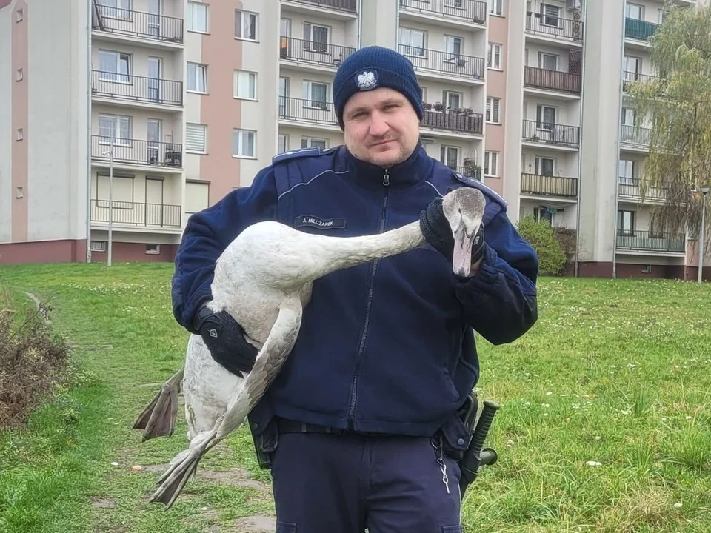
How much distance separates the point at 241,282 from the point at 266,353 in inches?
9.4

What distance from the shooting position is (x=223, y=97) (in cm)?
3197

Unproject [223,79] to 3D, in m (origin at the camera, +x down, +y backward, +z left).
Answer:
(-7.32, -32.01, 5.17)

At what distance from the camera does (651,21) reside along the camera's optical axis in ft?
130

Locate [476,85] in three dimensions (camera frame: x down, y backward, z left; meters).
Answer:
(-8.16, -36.93, -5.46)

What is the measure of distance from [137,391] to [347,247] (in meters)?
5.89

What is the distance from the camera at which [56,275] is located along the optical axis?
21.1 metres

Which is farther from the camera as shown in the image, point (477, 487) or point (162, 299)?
point (162, 299)

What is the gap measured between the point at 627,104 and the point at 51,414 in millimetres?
35477

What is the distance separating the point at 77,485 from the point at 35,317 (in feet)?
11.4

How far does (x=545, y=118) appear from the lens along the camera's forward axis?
3908cm

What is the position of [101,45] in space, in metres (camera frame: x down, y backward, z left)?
(-8.19, -30.30, 9.43)

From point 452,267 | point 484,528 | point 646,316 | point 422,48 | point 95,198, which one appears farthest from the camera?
point 422,48

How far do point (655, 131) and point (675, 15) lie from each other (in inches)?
169

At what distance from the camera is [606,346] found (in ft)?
32.7

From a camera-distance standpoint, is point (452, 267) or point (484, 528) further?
point (484, 528)

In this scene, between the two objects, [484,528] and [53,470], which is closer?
[484,528]

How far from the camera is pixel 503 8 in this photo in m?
37.7

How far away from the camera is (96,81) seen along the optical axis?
2978cm

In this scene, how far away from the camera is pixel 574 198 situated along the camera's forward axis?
3833 cm

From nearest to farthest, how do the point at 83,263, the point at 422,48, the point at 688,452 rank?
1. the point at 688,452
2. the point at 83,263
3. the point at 422,48

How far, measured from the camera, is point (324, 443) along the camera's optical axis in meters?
2.36

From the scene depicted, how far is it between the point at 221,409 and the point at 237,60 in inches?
1229
